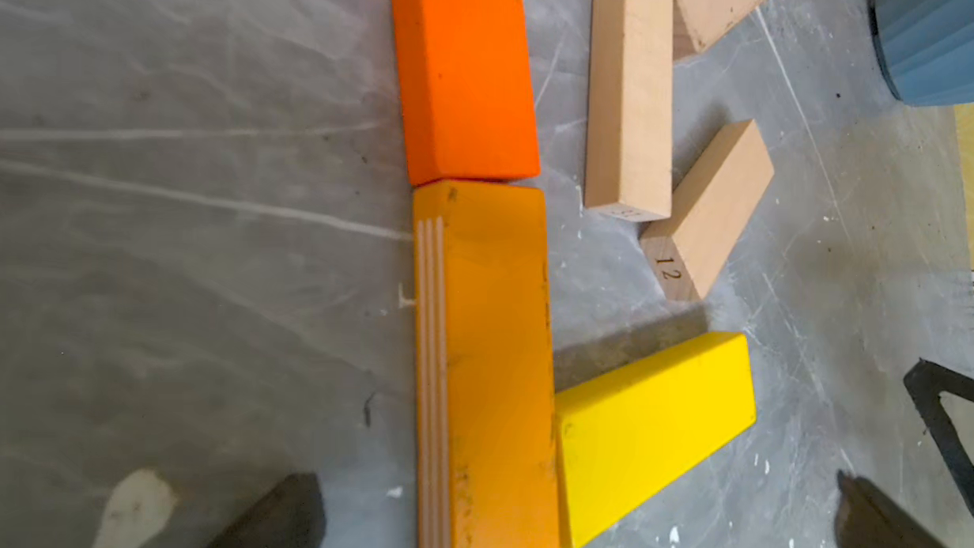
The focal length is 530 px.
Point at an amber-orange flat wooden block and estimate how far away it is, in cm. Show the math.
Pixel: (486, 405)
Endpoints: (416, 419), (553, 418)
Size in pixels = √((553 − 416)² + (419 − 418)²) = 137 px
Actual size ≈ 3.1 cm
Depth = focal length × actual size ÷ size in pixels = 530 × 3.1 ÷ 137 = 12.0 cm
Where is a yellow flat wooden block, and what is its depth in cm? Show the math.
Pixel: (650, 436)
Endpoints: (605, 374), (679, 477)
Size in pixels = √((679 − 605)² + (477 − 374)²) = 127 px
Actual size ≈ 3.6 cm
Depth = focal length × actual size ÷ size in pixels = 530 × 3.6 ÷ 127 = 15.0 cm
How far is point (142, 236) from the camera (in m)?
0.086
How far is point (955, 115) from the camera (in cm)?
56.1
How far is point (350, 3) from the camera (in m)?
0.115
